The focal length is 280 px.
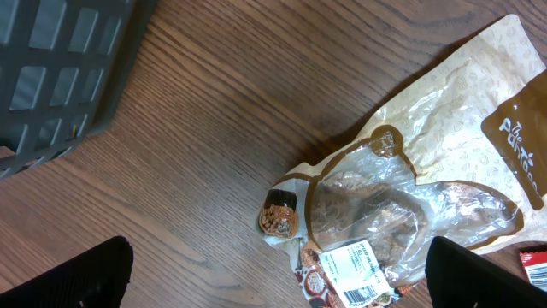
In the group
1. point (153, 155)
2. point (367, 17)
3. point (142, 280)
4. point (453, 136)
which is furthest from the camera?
point (142, 280)

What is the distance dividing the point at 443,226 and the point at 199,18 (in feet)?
0.79

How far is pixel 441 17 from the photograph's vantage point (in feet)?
0.61

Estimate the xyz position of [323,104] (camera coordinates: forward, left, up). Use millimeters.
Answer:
(213, -37, 38)

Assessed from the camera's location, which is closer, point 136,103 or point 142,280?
point 136,103

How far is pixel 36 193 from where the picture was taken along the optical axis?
289 mm

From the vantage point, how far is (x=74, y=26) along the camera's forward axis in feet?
0.49

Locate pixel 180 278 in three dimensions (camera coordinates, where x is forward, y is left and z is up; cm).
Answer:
(27.6, 9.4, -12.4)

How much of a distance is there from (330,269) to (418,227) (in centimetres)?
7.2

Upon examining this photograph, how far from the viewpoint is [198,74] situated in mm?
228

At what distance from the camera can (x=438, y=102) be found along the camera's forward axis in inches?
6.98

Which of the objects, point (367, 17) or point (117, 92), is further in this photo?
point (117, 92)

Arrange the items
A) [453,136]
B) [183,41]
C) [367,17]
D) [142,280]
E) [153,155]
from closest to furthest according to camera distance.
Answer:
[453,136] < [367,17] < [183,41] < [153,155] < [142,280]

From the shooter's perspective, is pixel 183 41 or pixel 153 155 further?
pixel 153 155

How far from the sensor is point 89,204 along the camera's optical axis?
0.916ft

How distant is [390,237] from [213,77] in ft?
0.60

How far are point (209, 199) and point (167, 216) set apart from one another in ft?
0.16

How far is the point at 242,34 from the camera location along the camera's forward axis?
0.21 meters

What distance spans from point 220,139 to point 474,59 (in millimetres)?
188

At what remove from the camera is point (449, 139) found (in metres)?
0.17

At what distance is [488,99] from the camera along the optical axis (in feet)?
0.55

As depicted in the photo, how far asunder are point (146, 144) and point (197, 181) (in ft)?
0.19

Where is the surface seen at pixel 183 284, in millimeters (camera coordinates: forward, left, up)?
(277, 92, -130)
